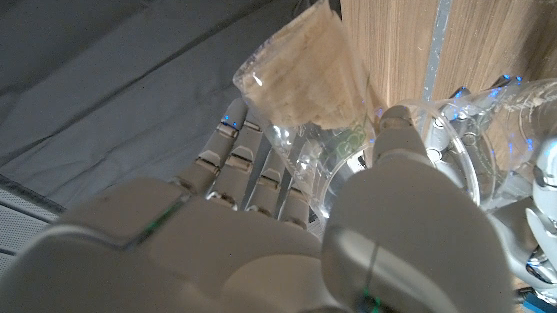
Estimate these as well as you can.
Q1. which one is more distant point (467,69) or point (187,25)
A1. Point (187,25), I'd say.

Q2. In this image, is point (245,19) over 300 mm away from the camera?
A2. Yes.

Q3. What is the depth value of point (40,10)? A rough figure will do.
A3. The camera is 369 mm from point (40,10).

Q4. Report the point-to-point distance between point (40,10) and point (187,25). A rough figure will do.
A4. Roughly 217 mm in a straight line.

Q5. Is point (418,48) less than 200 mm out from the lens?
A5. No.

